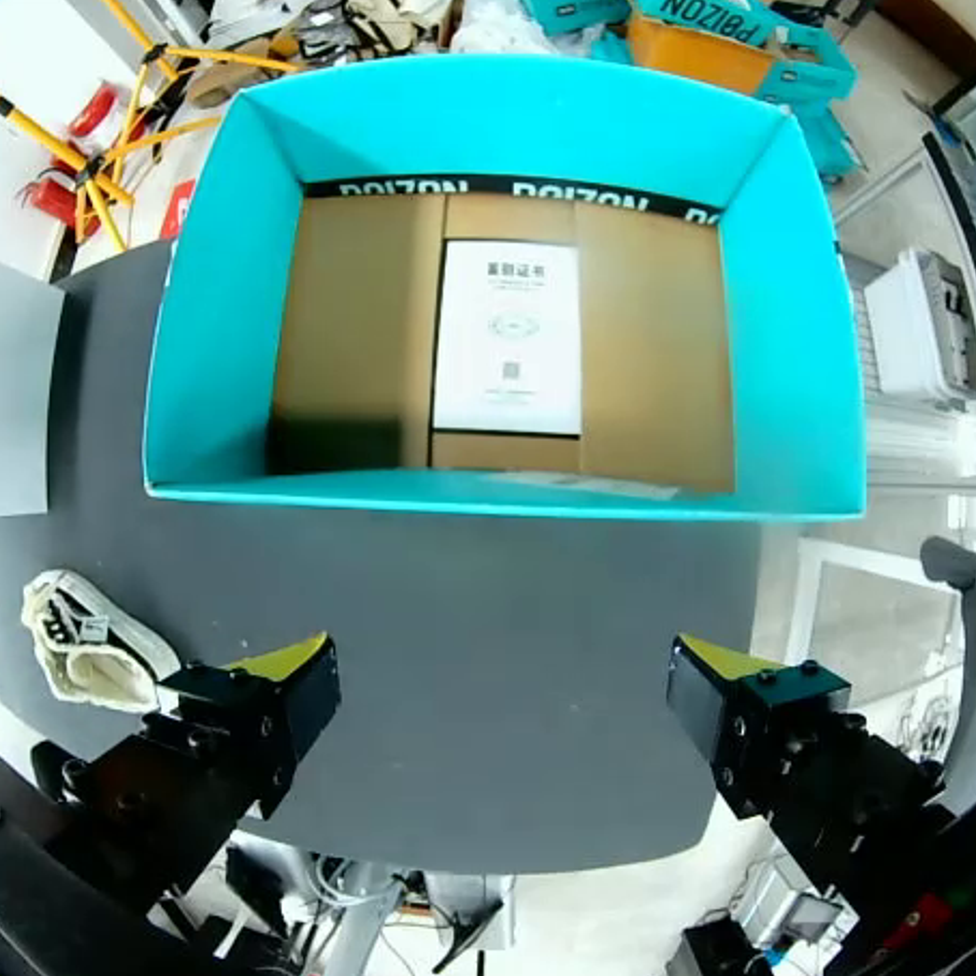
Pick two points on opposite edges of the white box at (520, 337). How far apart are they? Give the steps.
Physical span ≈ 11.1 cm
Opposite edges: (438, 333), (578, 340)
Apparent span = √((578 − 438)² + (340 − 333)²) = 140 px
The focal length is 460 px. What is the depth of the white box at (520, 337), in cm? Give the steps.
Depth = focal length × physical span ÷ apparent span = 460 × 11.1 ÷ 140 = 36.5 cm
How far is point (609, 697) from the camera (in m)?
0.356
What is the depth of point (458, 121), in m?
0.250
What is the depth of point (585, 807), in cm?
35.9
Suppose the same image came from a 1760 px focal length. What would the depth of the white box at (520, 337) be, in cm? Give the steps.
Depth = focal length × physical span ÷ apparent span = 1760 × 11.1 ÷ 140 = 139.5 cm
